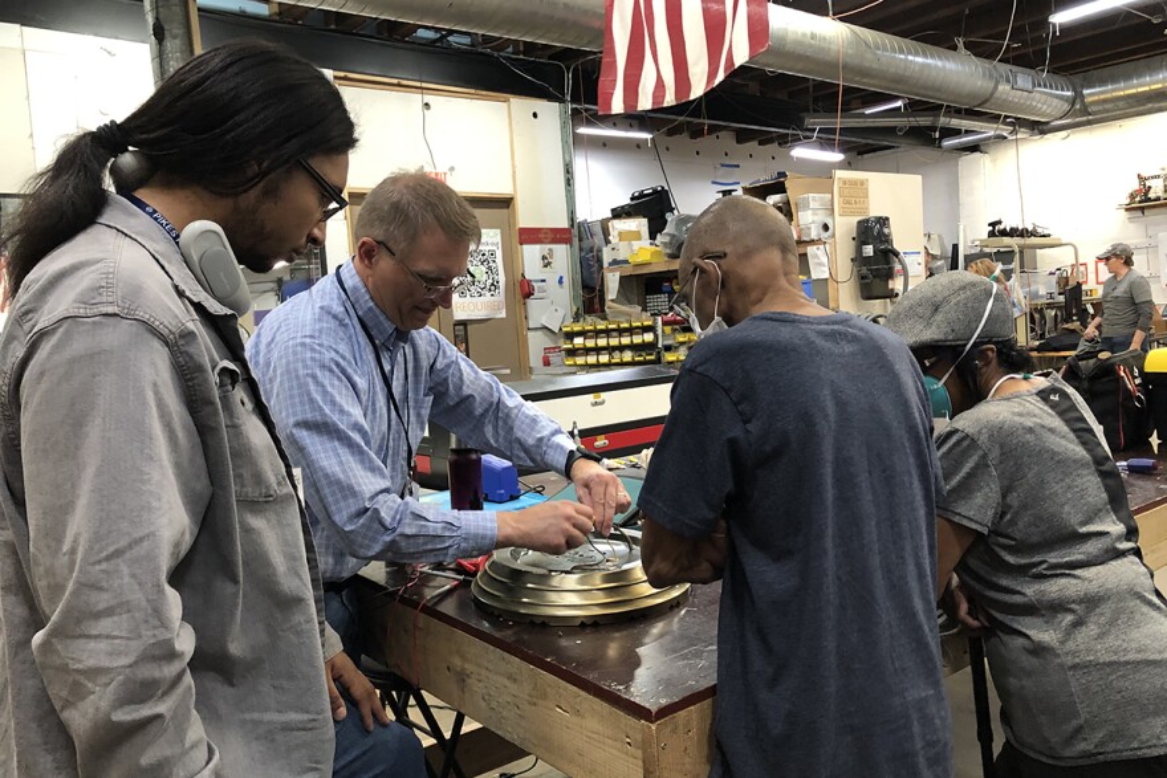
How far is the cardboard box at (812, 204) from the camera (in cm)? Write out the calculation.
Endpoints: (796, 204), (832, 203)
Real span: about 21.5 cm
Span in the image = sqrt((832 - 796)^2 + (204 - 203)^2) = 36 px
Focal length: about 850 px
Distance = focal length * real span / span in the image = 850 * 21.5 / 36 = 507.6 cm
